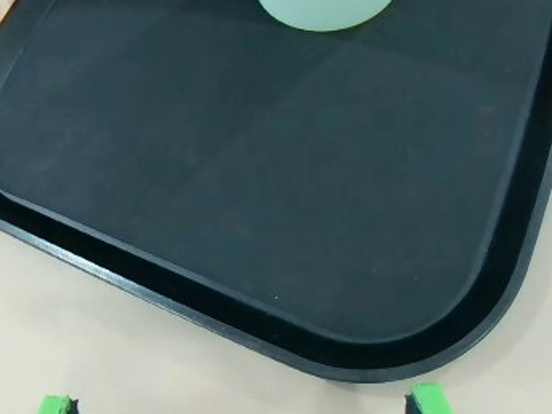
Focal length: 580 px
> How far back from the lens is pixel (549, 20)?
It's about 0.221 meters away.
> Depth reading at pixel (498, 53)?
About 0.219 meters from the camera.
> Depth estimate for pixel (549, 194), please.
Around 0.200 meters.
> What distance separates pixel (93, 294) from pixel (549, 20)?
It's about 0.221 meters.
